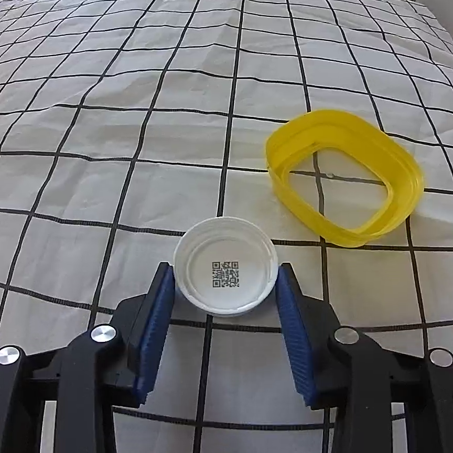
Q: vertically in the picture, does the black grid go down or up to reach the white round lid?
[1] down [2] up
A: [1] down
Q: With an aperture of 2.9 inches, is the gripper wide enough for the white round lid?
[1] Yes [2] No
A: [1] Yes
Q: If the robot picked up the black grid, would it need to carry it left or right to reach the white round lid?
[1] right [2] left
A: [1] right
